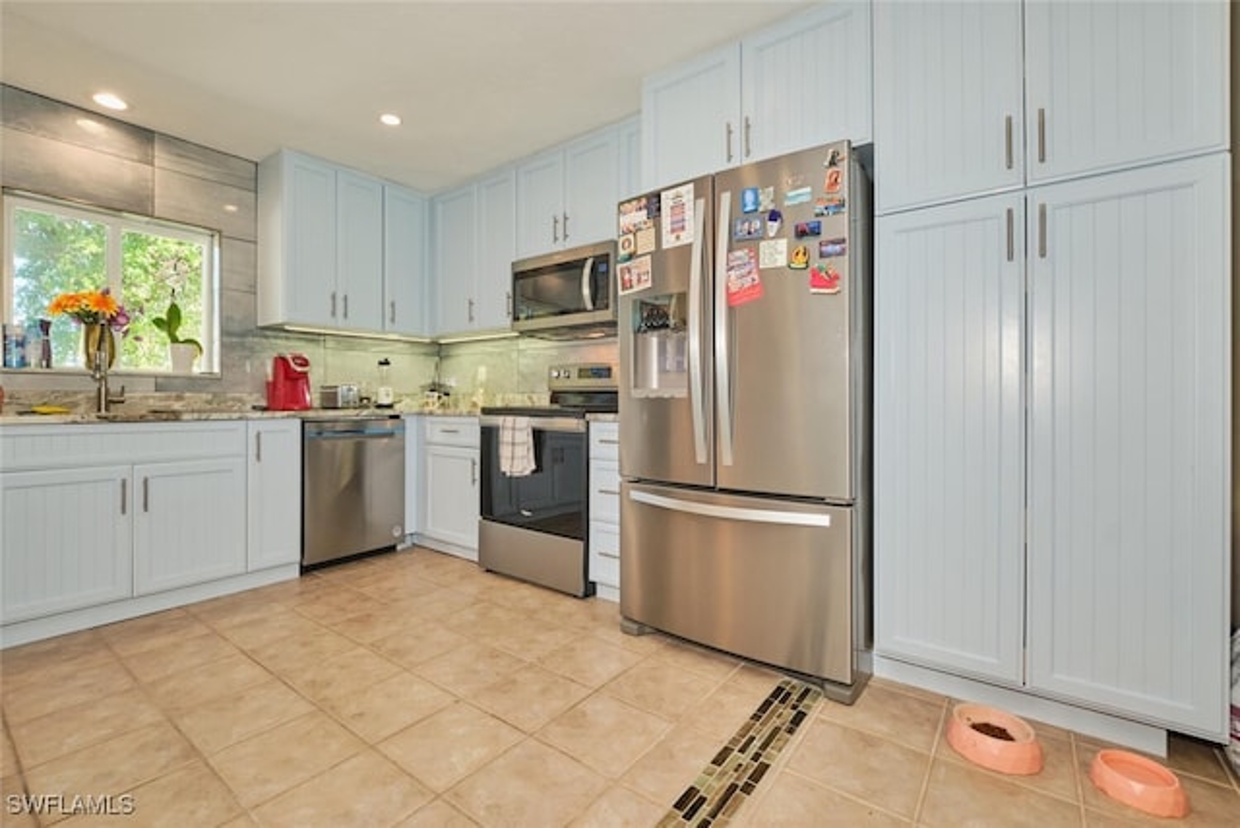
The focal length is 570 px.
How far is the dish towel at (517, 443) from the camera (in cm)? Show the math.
Edges: (514, 416), (518, 477)
Actual span ≈ 31.7 cm
Span in the image = √((518 - 514)² + (477 - 416)²) = 61 px
Depth = focal length · actual span / span in the image = 570 · 31.7 / 61 = 296.2 cm
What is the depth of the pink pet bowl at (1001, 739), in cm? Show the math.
Edges: (947, 724), (1043, 757)
Actual span ≈ 27.8 cm
Span in the image = √((1043 - 947)² + (757 - 724)²) = 102 px
Depth = focal length · actual span / span in the image = 570 · 27.8 / 102 = 155.4 cm
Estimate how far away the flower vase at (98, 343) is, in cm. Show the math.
Edges: (97, 322), (97, 370)
Actual span ≈ 23.1 cm
Span in the image = 370 - 322 = 48 px
Depth = focal length · actual span / span in the image = 570 · 23.1 / 48 = 274.3 cm
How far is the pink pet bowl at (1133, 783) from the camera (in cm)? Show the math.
Edges: (1091, 764), (1187, 800)
Actual span ≈ 25.2 cm
Span in the image = √((1187 - 1091)² + (800 - 764)²) = 103 px
Depth = focal length · actual span / span in the image = 570 · 25.2 / 103 = 139.5 cm
